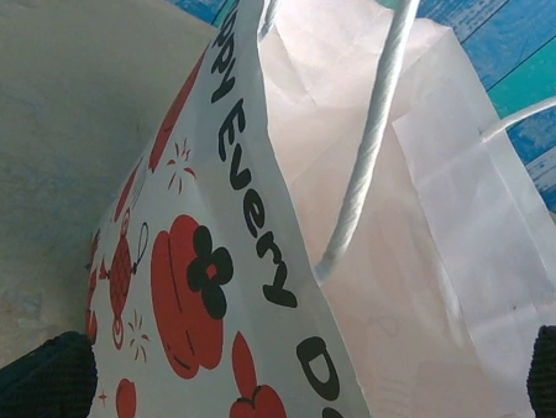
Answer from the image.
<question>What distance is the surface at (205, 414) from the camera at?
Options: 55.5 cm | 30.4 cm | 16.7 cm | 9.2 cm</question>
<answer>16.7 cm</answer>
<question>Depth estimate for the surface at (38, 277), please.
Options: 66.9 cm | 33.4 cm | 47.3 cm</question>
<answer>33.4 cm</answer>
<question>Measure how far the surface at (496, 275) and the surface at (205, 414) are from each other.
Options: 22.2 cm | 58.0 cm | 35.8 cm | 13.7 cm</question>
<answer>13.7 cm</answer>
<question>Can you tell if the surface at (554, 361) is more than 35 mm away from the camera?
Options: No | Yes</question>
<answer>Yes</answer>
